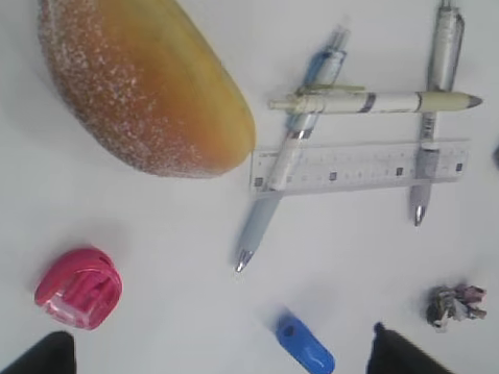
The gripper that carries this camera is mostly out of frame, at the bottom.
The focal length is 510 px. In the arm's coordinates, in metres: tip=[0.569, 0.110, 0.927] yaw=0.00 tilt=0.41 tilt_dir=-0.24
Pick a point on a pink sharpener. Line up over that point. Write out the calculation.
Pink sharpener: pixel (79, 292)
Spot straight below the gripper: (92, 161)
Gap right in the picture ~ -0.015 m
Gap up in the picture ~ -0.062 m
Picture right, in the arm's axes = (cos(yaw), sin(yaw)) = (cos(0.00), sin(0.00)) = (1.000, 0.000)
Picture up, in the arm's axes = (-sin(yaw), cos(yaw)) = (0.000, 1.000)
Move = gap right * picture right + gap up * picture up = -0.015 * (1.000, 0.000) + (-0.062) * (0.000, 1.000) = (-0.015, -0.062) m
Target = tip + move = (0.569, 0.110) + (-0.015, -0.062) = (0.554, 0.048) m
Distance to move = sqrt((-0.015)**2 + (-0.062)**2) = 0.064 m
Lined up before moving (within 0.02 m)? 0.064 >= 0.02, so no
